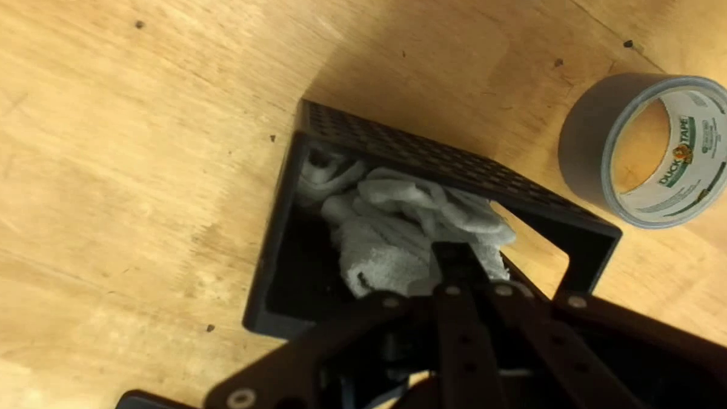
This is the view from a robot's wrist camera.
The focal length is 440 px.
estimated depth of the surface at (131,134): 27 centimeters.
estimated depth of the surface at (681,161): 30 centimeters.
estimated depth of the surface at (286,29): 26 centimeters.
estimated depth of the surface at (252,385): 9 centimeters.
estimated depth of the surface at (83,217): 28 centimeters.
